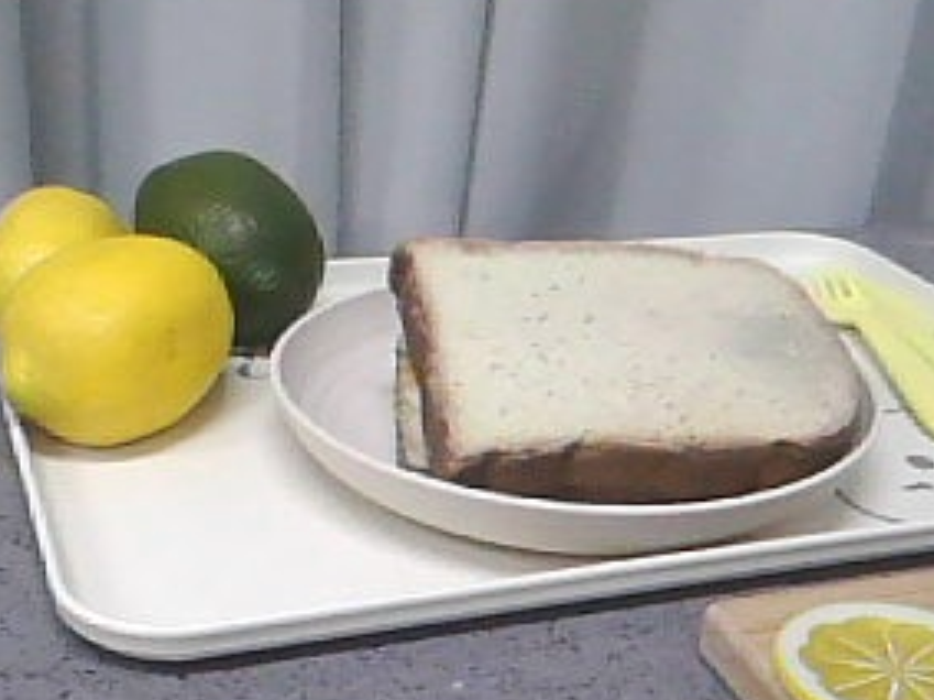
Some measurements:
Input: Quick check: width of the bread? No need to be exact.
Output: roughly 0.14 meters
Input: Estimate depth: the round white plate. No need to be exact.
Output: roughly 0.57 meters
